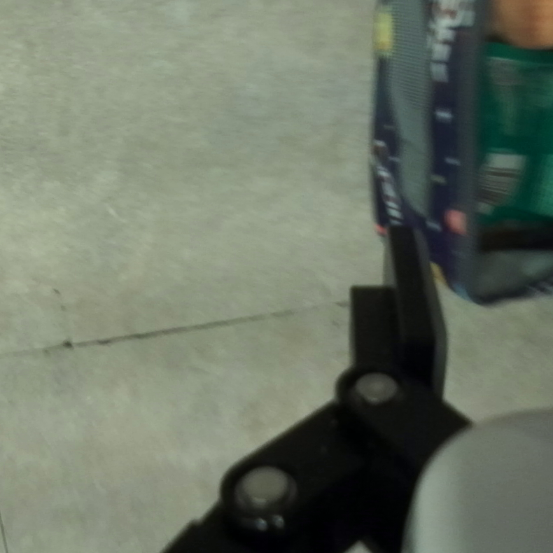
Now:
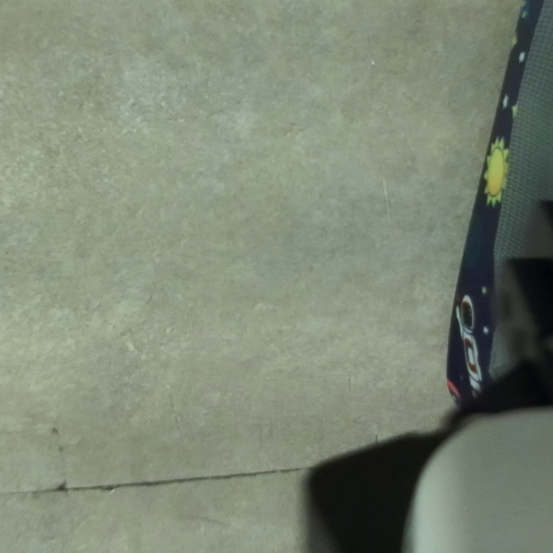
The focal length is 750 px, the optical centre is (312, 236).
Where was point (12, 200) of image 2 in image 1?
[2, 88]
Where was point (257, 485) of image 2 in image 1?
[231, 333]
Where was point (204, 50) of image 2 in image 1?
out of view
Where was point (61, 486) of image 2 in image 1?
[67, 342]
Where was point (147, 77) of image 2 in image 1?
out of view
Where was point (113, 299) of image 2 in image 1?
[93, 170]
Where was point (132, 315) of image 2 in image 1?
[109, 183]
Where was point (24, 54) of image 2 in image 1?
out of view
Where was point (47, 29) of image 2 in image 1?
out of view
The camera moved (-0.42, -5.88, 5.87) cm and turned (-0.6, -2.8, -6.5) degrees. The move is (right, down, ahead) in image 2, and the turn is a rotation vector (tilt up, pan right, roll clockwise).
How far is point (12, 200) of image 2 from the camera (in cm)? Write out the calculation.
Match in image 1: (2, 88)
Lens distortion: small
Corrected for the turn = (2, 88) rotated by (0.6, 2.8, 6.5) degrees = (62, 51)
Disparity in y = 51 - 200 = -149 px
Pixels from centre = 51 - 236 = -185 px
Depth = (focal length * move down - pixels from centre * move ahead) / disparity = (750 * (-5.88) - (-185) * 5.87) / (-149) = (-4410 - (-1085.95)) / (-149) = -3324.05 / (-149) = 22.3 cm
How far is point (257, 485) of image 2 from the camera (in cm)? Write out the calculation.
Match in image 1: (231, 333)
Lens distortion: small
Corrected for the turn = (231, 333) rotated by (0.6, 2.8, 6.5) degrees = (258, 317)
Disparity in y = 317 - 485 = -168 px
Pixels from centre = 317 - 236 = 81 px
Depth = (focal length * move down - pixels from centre * move ahead) / disparity = (750 * (-5.88) - 81 * 5.87) / (-168) = (-4410 - 475.47) / (-168) = -4885.47 / (-168) = 29.1 cm
